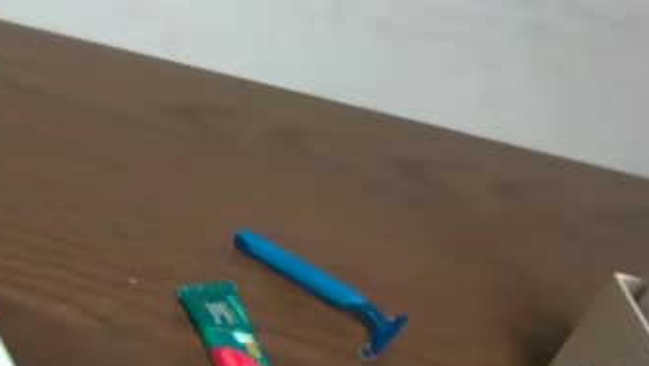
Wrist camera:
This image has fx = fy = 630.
The surface at (428, 162) is at a depth of 0.58 m.
In the real scene, the surface at (259, 248) and the surface at (362, 0) are separated by 0.29 m, point to point.
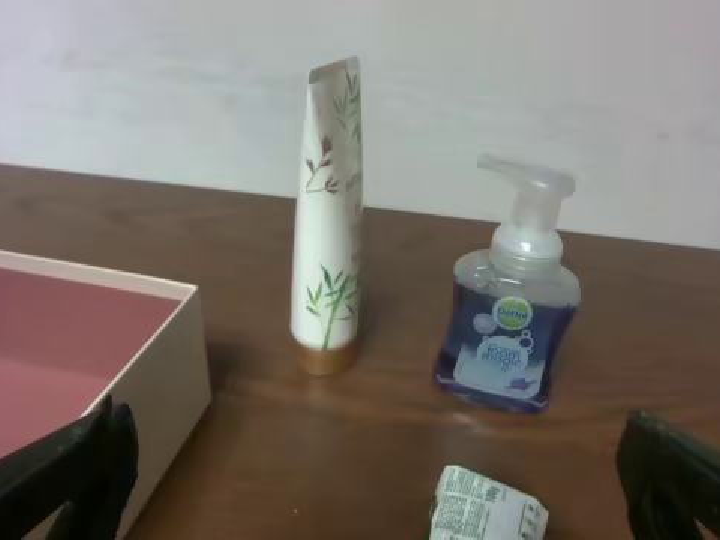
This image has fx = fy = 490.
The surface at (60, 374) is at a depth of 0.33 m.
In the real scene, the surface at (251, 173) and the surface at (275, 224) are separated by 0.10 m, point to point.
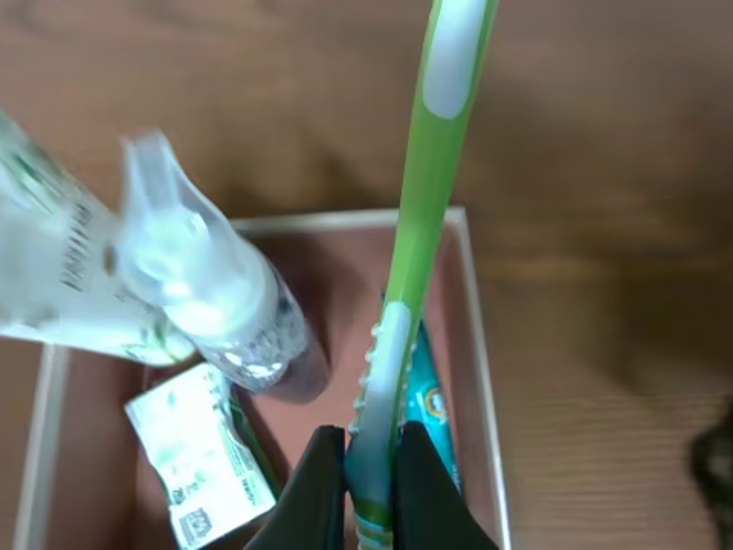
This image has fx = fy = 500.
The surface at (626, 138) is at a depth of 0.34 m.
In the real scene, the surface at (67, 232) and the surface at (574, 315) are separated by 0.27 m, point to point.
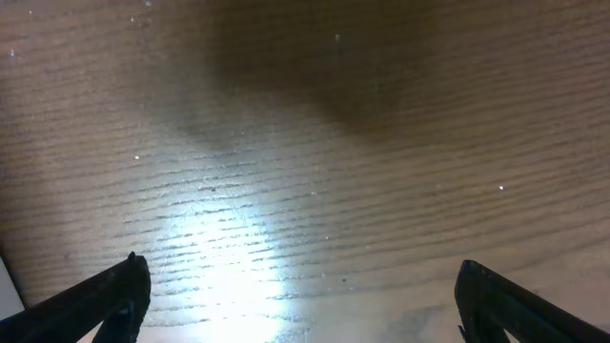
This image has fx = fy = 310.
The surface at (51, 293) is at a depth of 0.16 m.
In the real scene, the surface at (498, 292) and the surface at (348, 272) are separated by 0.10 m, point to point.
